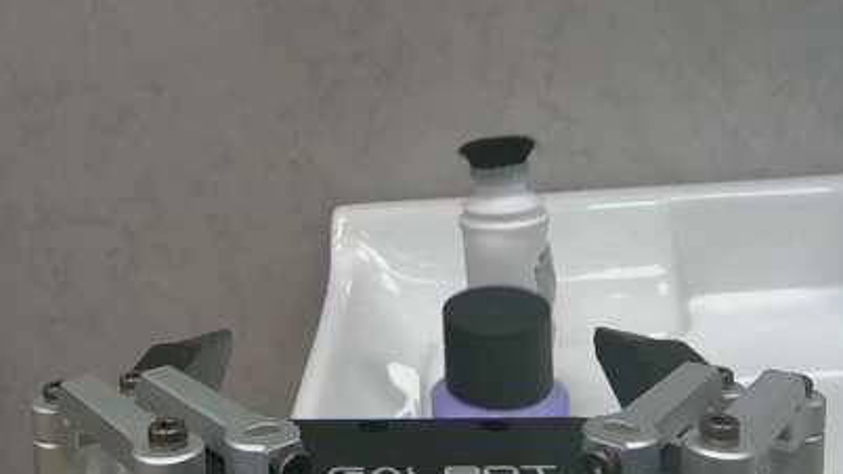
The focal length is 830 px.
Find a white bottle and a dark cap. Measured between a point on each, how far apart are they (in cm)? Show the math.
White bottle: at (506, 246), depth: about 35.5 cm
Dark cap: at (491, 152), depth: about 35.9 cm
Gap across the image: about 4.1 cm
Depth gap = 35.9 - 35.5 = 0.4 cm
Distance = sqrt(gap across the image^2 + depth gap^2) = sqrt(4.1^2 + 0.4^2) = 4.1 cm
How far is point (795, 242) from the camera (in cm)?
52.0
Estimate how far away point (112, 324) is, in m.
0.59
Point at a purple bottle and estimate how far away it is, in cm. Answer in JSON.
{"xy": [498, 326], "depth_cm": 24.9}
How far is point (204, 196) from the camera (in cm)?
56.3
